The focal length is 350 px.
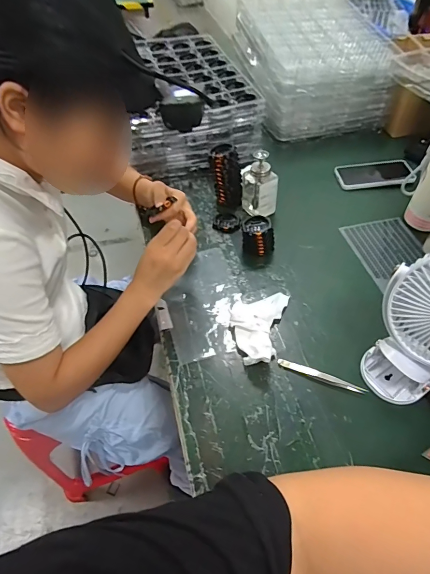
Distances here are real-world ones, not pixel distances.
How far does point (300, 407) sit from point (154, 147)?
615mm

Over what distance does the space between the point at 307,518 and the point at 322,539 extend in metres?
0.016

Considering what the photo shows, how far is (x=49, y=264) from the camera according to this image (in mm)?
590

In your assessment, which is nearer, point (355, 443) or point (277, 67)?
point (355, 443)

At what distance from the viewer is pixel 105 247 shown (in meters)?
2.083

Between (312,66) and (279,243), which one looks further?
(312,66)

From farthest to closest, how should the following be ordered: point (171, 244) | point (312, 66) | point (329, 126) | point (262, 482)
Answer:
point (329, 126) → point (312, 66) → point (171, 244) → point (262, 482)

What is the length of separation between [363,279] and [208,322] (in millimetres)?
284

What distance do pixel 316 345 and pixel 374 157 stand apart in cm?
59.8

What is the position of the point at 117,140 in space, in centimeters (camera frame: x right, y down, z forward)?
(-12.8, -19.0, 51.1)

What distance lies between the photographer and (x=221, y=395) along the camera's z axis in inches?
18.99

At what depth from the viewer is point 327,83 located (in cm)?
87.6

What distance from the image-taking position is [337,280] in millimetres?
620

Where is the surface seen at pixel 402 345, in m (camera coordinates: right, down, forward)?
(0.248, 0.077, 0.444)

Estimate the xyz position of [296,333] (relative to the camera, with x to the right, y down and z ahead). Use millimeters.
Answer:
(129, 75, 547)

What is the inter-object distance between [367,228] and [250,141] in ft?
1.123

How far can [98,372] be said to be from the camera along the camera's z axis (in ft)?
1.829

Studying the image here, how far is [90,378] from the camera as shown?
0.551 meters

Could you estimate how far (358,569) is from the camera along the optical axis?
0.680ft

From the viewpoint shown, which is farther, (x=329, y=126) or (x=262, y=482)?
(x=329, y=126)

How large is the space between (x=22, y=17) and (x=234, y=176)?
1.355ft

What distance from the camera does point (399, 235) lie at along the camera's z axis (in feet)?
2.256

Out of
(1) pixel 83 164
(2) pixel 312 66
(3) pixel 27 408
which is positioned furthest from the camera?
(2) pixel 312 66
